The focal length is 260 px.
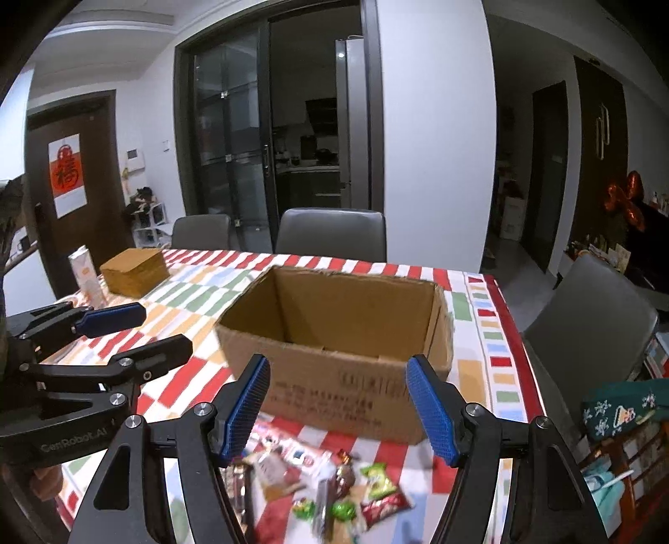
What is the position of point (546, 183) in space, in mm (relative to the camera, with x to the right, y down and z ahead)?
(2397, -1202, 2067)

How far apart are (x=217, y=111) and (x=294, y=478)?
2.089m

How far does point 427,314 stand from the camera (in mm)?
329

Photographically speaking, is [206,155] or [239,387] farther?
[206,155]

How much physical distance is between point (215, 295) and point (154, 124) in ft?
6.777

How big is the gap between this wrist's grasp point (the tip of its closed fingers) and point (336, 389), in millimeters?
118

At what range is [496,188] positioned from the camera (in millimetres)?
2879

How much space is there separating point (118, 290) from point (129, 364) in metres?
0.798

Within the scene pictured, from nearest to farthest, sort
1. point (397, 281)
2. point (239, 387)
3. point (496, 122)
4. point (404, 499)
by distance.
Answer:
point (239, 387) → point (404, 499) → point (397, 281) → point (496, 122)

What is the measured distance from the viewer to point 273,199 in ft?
5.355

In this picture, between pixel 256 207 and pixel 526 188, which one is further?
pixel 526 188

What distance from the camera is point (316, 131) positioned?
3.213 m

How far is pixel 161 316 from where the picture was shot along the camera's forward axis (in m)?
0.516

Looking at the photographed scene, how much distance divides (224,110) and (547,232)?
3.281 meters

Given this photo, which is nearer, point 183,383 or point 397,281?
point 397,281

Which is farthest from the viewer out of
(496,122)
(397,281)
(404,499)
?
(496,122)

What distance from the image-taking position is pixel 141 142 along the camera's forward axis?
5.089 feet

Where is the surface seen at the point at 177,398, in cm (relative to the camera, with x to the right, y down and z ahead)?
(-25.6, 17.4, 32.4)

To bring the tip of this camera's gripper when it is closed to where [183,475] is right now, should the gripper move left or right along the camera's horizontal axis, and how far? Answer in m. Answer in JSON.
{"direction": "left", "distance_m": 0.044}

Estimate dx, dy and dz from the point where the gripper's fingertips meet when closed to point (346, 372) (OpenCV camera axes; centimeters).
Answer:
(0.6, 3.6, 8.4)

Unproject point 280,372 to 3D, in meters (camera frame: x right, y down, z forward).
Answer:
(-0.057, 0.083, 0.241)

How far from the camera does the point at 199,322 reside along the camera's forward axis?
49.6cm

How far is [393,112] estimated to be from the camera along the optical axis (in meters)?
1.079

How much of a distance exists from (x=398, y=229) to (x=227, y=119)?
1.424 meters

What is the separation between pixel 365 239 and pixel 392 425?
0.635m

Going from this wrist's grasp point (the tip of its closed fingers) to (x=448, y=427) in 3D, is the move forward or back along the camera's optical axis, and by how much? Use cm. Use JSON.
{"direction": "back", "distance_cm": 5.7}

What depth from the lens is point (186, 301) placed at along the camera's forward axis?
0.570 m
